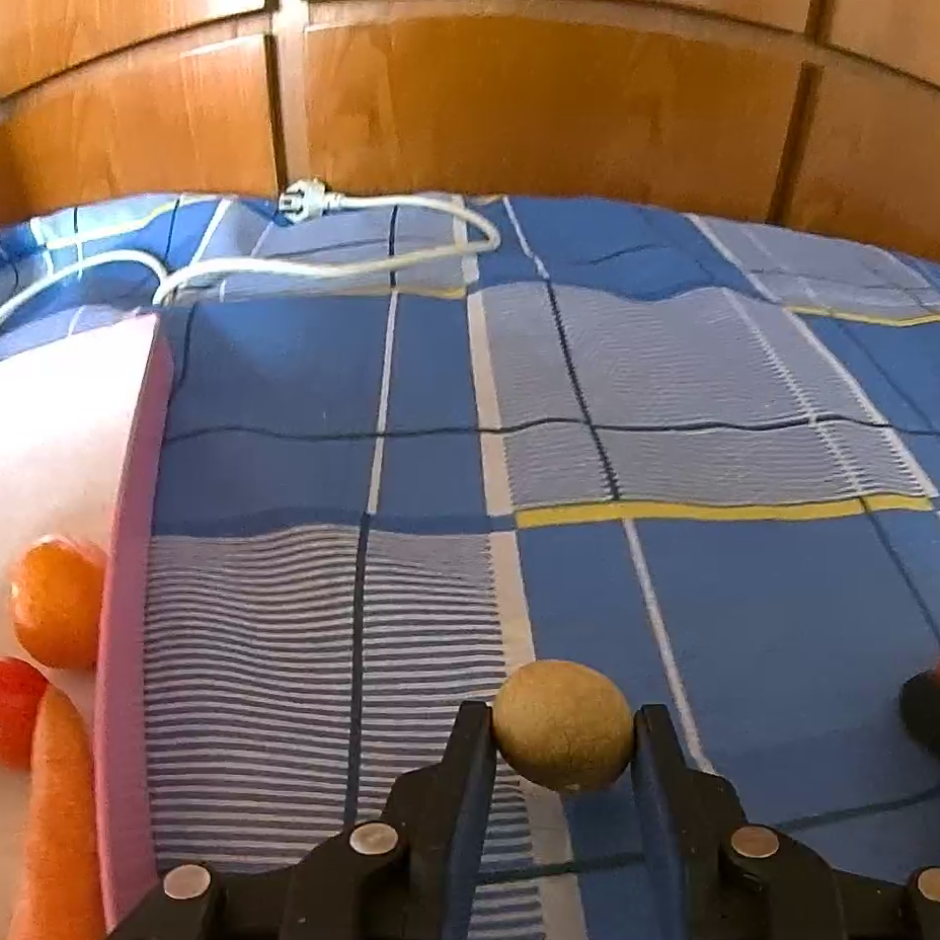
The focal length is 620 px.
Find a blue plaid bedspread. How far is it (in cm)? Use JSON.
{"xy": [718, 460], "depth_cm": 21.8}
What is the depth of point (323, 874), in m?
0.068
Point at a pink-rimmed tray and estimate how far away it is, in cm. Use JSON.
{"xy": [126, 561], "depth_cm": 13.6}
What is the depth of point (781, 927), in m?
0.060
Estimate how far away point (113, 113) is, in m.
0.270
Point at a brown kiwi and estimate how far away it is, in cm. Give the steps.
Position in the image: (563, 725)
Edge pixels: (493, 726), (633, 726)
Apparent span = 633 − 493 = 140 px
Actual span ≈ 2.6 cm
Distance = focal length × actual span ÷ apparent span = 620 × 2.6 ÷ 140 = 11.5 cm
